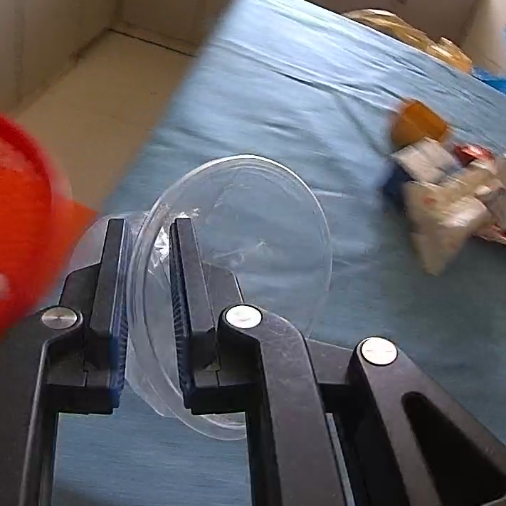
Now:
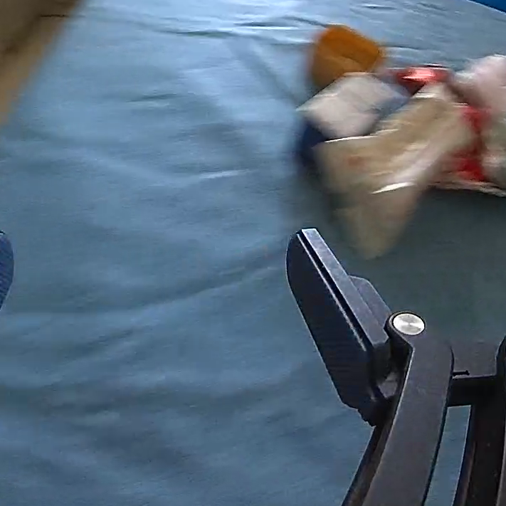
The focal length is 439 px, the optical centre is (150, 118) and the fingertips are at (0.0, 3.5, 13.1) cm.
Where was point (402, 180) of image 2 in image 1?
[458, 220]
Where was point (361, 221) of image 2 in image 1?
[427, 245]
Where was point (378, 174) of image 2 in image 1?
[442, 213]
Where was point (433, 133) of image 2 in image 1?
[480, 194]
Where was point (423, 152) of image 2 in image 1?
[473, 204]
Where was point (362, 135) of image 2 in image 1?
[433, 184]
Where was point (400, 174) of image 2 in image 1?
[457, 215]
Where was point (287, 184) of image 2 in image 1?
[376, 211]
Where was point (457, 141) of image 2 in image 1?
[496, 204]
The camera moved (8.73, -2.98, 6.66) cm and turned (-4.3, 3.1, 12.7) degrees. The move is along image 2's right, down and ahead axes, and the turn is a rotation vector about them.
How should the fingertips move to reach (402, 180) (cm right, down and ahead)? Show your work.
Same point in image 1: (458, 220)
Lens distortion: noticeable, but triangulation still works here
Without the rotation = (458, 220) rotated by (4.3, -3.1, -12.7) degrees = (432, 119)
Parallax in y = 119 - 180 = -61 px
Pixels from centre = 119 - 118 = 1 px
Depth = (focal length · move down - pixels from centre · move ahead) / parallax = (439 · (-2.98) - 1 · 6.66) / (-61) = (-1308.22 - 6.66) / (-61) = -1314.88 / (-61) = 21.6 cm
Right of the camera ≈ 14.2 cm
Down from the camera ≈ 3.5 cm
Offset = (right, down, depth) - fingertips = (14.2, 3.5, 21.6) - (0.0, 3.5, 13.1) = (14.2, 0.0, 8.5) cm
Would the fingertips close on that exact spot? no
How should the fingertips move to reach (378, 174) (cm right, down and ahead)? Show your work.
Same point in image 1: (442, 213)
Lens distortion: noticeable, but triangulation still works here
Without the rotation = (442, 213) rotated by (4.3, -3.1, -12.7) degrees = (416, 116)
Parallax in y = 116 - 174 = -58 px
Pixels from centre = 116 - 118 = -2 px
Depth = (focal length · move down - pixels from centre · move ahead) / parallax = (439 · (-2.98) - (-2) · 6.66) / (-58) = (-1308.22 - (-13.32)) / (-58) = -1294.9 / (-58) = 22.3 cm
Right of the camera ≈ 12.9 cm
Down from the camera ≈ 3.2 cm
Offset = (right, down, depth) - fingertips = (12.9, 3.2, 22.3) - (0.0, 3.5, 13.1) = (12.9, -0.3, 9.2) cm
Would the fingertips close on that exact spot? no
